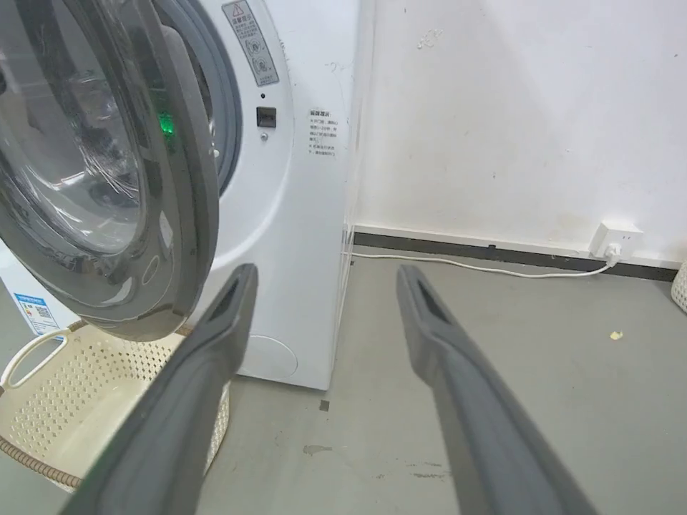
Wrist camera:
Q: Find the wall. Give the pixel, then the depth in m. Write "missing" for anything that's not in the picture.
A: (540, 106), 0.821 m
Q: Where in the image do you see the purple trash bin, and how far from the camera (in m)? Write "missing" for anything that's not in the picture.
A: missing
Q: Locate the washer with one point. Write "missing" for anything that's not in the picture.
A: (298, 236)
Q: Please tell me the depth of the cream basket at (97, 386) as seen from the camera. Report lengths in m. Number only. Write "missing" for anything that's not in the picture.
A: 0.576
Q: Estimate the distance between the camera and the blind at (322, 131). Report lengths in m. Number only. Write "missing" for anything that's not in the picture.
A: missing
